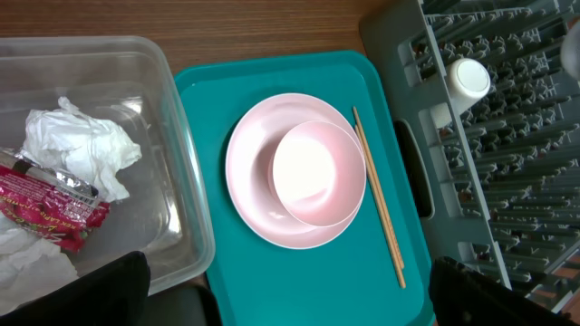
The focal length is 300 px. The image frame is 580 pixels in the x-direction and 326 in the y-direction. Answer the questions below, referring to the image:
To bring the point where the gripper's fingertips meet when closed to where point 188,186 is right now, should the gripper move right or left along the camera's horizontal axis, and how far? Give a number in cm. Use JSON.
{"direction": "left", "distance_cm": 8.1}

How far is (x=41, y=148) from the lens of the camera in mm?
227

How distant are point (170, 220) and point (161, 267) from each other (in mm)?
47

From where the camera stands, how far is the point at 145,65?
243 mm

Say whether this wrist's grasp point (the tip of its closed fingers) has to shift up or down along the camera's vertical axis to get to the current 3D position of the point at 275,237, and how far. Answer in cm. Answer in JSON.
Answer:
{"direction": "down", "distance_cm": 5.0}

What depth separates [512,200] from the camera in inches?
20.67

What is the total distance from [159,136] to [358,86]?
27.9cm

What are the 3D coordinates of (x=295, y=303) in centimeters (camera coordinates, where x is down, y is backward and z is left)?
(16.7, -34.9, -0.6)

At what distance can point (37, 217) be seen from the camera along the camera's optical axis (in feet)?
0.733

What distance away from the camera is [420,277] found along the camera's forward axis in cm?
43.4

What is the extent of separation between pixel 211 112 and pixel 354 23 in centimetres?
27.1

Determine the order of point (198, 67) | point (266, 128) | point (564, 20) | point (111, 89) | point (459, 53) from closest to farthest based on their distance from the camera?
point (111, 89) → point (198, 67) → point (266, 128) → point (459, 53) → point (564, 20)

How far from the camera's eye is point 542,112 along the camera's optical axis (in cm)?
58.1

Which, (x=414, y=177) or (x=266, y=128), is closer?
(x=266, y=128)

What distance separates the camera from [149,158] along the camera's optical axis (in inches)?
11.96

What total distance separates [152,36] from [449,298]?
0.362 m

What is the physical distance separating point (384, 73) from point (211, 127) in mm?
264

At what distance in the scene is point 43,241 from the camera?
24.1cm

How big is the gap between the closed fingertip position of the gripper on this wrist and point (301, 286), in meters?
0.284

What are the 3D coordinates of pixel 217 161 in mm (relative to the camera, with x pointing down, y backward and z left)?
(-2, -333, 84)

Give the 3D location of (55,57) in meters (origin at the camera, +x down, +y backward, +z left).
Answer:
(-0.075, -0.207, 0.167)

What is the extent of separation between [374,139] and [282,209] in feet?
0.590

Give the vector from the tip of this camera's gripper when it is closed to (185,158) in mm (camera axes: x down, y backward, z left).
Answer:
(-38, -131, 80)

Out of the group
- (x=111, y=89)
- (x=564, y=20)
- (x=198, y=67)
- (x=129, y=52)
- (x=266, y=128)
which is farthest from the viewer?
(x=564, y=20)

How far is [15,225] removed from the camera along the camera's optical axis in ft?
0.765

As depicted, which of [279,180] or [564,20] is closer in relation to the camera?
[279,180]

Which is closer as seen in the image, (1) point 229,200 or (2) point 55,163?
(2) point 55,163
